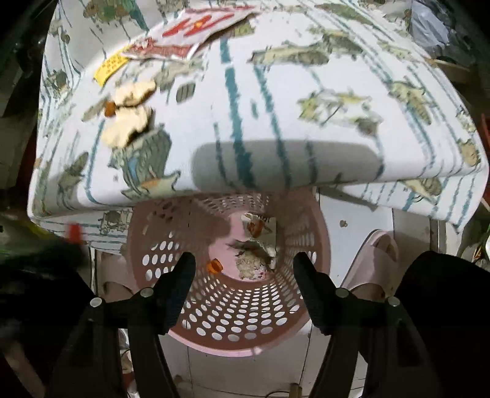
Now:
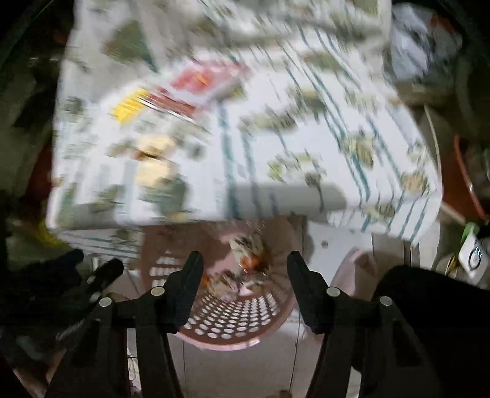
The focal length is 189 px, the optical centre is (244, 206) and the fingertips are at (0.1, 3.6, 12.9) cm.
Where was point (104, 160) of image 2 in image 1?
[78, 127]
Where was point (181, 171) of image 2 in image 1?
[162, 119]
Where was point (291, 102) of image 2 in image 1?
[316, 38]
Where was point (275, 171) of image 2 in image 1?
[308, 110]
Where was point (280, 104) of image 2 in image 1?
[303, 39]
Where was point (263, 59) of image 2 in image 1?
[274, 5]
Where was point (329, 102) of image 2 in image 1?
[363, 45]
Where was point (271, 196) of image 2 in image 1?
[307, 147]
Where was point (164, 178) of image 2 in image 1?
[140, 131]
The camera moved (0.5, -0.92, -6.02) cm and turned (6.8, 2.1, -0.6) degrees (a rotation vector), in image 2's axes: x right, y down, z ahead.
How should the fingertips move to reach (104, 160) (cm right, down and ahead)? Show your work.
Same point in image 1: (78, 127)
Lens distortion: too large to triangulate
Depth by eye: about 18.2 cm
Right of the camera: about -17.6 cm
Down from the camera: about -5.7 cm
Offset = (right, down, depth) - fingertips = (-17.6, -5.7, 18.2) - (0.1, 3.6, 12.9) = (-17.7, -9.3, 5.3) cm
If I closed now, would that point be between the fingertips? no
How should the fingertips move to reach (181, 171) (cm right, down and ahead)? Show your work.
Same point in image 1: (162, 119)
Lens distortion: too large to triangulate
Depth by eye: about 15.8 cm
Right of the camera: about -5.6 cm
Down from the camera: about -3.0 cm
Offset = (right, down, depth) - fingertips = (-5.6, -3.0, 15.8) - (0.1, 3.6, 12.9) = (-5.7, -6.6, 2.9) cm
If I closed now, would that point be between the fingertips? no
